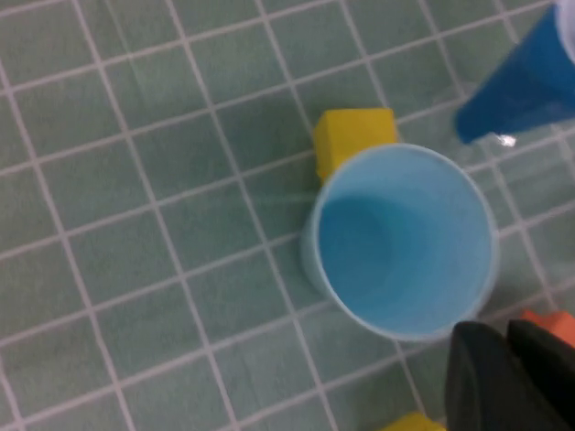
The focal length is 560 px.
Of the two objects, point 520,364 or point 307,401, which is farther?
point 307,401

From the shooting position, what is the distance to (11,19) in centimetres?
33.7

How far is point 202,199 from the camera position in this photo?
333 millimetres

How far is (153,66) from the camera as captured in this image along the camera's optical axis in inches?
13.66

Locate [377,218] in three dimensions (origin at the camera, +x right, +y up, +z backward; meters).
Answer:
(0.055, -0.002, -0.338)

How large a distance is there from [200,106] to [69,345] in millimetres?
158

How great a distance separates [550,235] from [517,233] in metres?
0.023

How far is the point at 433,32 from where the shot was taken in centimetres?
38.9

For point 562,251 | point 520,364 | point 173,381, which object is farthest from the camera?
point 562,251

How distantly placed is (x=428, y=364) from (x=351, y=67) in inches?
7.71

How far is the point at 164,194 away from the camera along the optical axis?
0.330 meters

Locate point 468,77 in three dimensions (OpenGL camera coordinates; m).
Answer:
(0.123, 0.094, -0.384)

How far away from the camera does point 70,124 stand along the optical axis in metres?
0.329

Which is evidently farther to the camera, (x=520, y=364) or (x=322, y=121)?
(x=322, y=121)

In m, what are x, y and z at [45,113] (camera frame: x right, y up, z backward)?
(-0.141, 0.060, -0.328)

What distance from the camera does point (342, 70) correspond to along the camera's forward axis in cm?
37.0

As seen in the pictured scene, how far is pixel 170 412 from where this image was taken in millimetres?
303

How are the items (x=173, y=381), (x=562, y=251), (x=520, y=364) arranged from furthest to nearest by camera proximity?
(x=562, y=251), (x=173, y=381), (x=520, y=364)

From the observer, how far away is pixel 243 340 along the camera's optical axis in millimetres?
318

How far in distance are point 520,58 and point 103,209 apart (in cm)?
23.1

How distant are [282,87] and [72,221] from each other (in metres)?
0.152

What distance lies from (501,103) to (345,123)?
81mm

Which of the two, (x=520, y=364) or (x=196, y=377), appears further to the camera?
(x=196, y=377)
